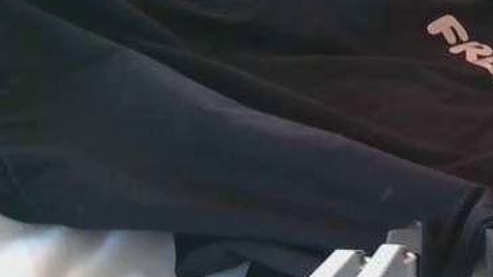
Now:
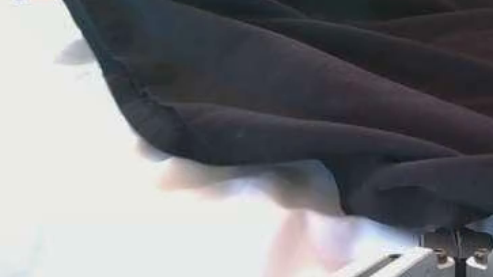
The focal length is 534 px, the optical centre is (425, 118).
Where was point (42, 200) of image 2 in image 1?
out of view
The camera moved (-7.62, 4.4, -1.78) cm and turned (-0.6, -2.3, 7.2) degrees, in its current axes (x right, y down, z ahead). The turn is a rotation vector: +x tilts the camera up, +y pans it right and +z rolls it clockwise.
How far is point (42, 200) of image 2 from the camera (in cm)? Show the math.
Same point in image 1: out of view, so can't triangulate
Estimated depth ≈ 26.2 cm
